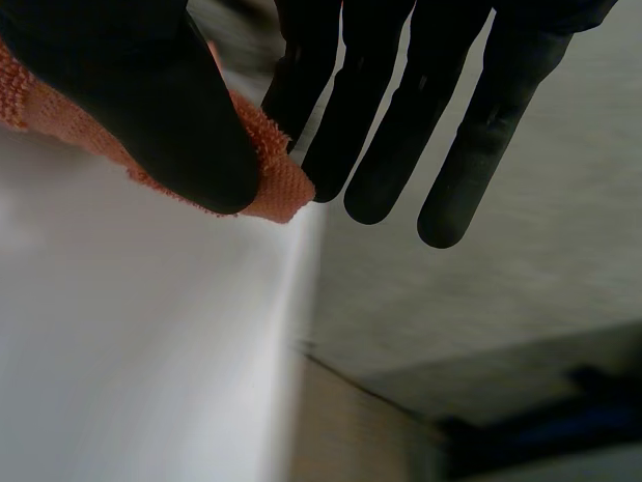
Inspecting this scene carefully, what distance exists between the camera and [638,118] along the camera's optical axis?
67.1cm

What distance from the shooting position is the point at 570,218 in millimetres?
812

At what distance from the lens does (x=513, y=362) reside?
3.766 ft

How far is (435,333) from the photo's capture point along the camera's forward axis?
1092mm

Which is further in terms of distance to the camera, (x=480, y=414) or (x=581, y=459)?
(x=480, y=414)

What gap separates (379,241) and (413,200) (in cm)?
12.6

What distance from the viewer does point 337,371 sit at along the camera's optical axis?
1230 mm

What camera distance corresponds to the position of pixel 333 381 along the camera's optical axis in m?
1.184

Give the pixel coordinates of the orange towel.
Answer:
(267, 192)

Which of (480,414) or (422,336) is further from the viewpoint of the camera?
(480,414)

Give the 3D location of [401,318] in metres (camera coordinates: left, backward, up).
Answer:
(-0.210, -1.065, -0.202)

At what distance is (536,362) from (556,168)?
2.086 ft

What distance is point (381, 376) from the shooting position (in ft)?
4.103

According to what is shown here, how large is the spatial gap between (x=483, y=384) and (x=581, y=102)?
874 mm

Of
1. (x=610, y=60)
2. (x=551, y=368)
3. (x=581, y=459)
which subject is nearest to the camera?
(x=610, y=60)

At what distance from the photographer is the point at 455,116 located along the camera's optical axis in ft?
2.289

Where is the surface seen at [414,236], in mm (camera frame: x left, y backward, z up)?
(-201, -884, 9)

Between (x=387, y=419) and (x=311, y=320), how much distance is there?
463 millimetres
